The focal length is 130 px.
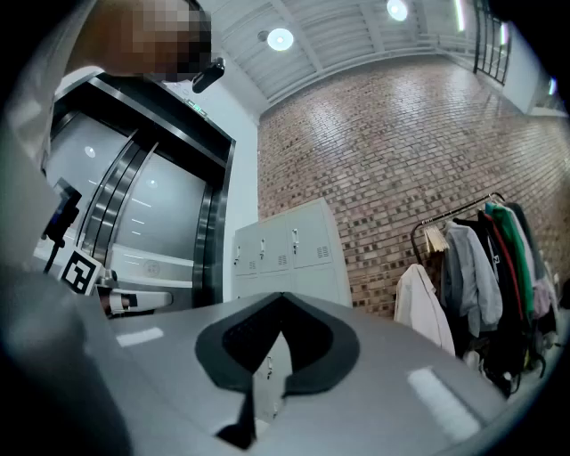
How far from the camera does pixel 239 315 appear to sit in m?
0.064
